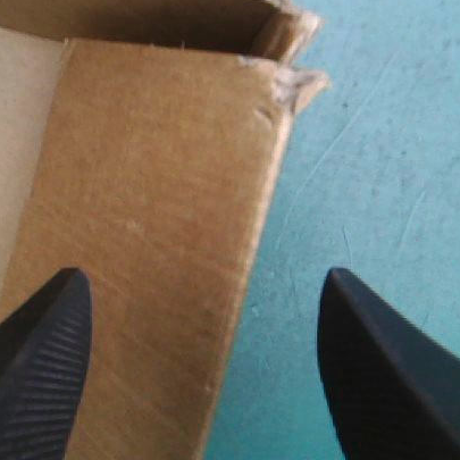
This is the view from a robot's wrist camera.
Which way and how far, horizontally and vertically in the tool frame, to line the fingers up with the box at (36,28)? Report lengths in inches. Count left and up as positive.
(2.4, 1.8)

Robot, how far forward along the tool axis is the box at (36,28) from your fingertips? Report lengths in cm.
11.0

